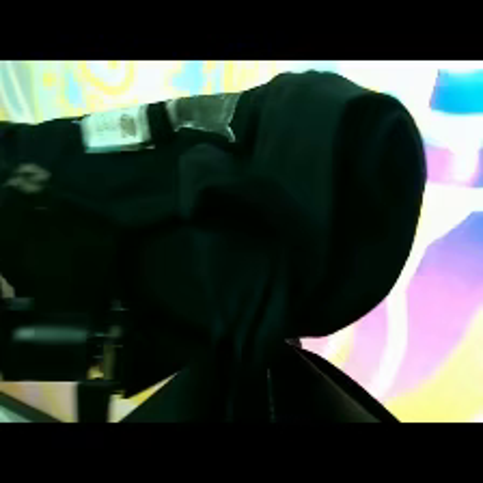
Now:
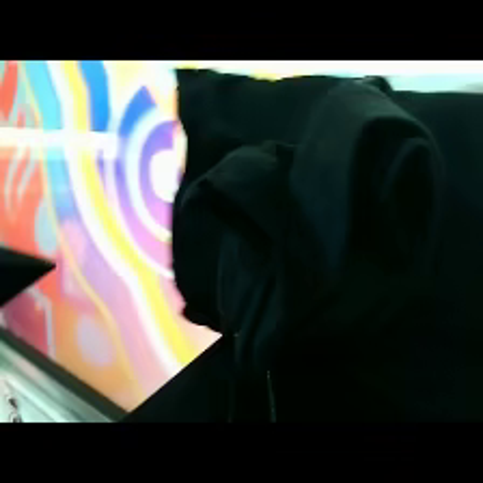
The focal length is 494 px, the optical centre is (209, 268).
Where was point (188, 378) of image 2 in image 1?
on the gripper
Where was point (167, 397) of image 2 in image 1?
on the gripper
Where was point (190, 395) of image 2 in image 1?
on the gripper
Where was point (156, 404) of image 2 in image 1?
on the gripper
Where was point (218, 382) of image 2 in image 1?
on the gripper
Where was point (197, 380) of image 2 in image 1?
on the gripper
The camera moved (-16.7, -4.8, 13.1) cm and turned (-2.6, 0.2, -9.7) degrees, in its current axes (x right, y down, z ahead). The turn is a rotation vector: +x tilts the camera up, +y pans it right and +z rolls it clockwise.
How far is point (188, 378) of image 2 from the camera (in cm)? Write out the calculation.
Match in image 1: it moves with the camera, so can't triangulate
Depth by eye ≈ 12.7 cm
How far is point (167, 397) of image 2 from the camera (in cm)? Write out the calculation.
Match in image 1: it moves with the camera, so can't triangulate
Depth by eye ≈ 11.7 cm
